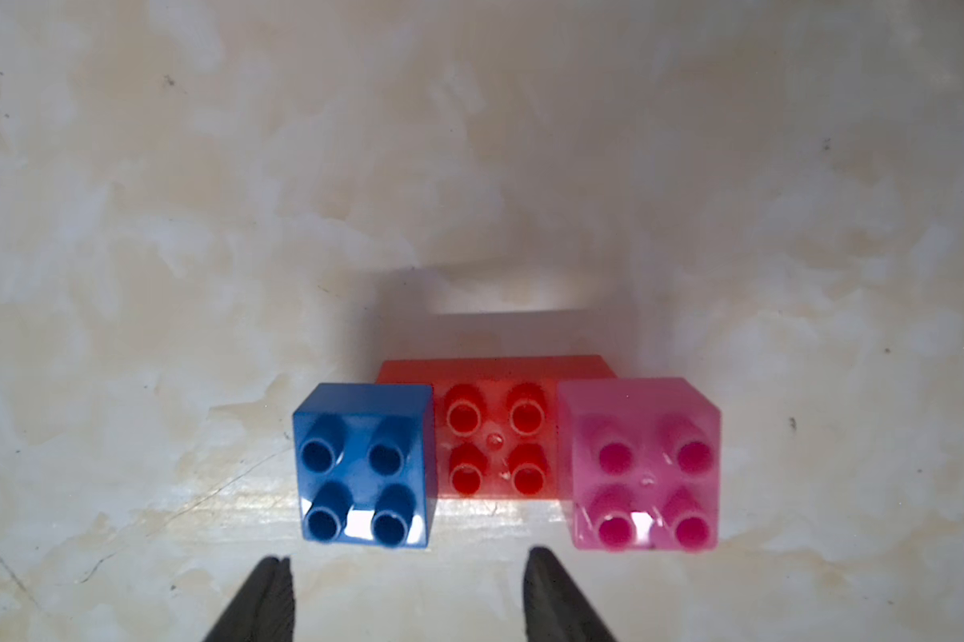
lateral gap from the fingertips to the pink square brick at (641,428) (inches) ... right: 2
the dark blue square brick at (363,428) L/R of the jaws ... left
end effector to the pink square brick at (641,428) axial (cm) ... 3
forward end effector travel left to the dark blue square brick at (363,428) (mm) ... 37
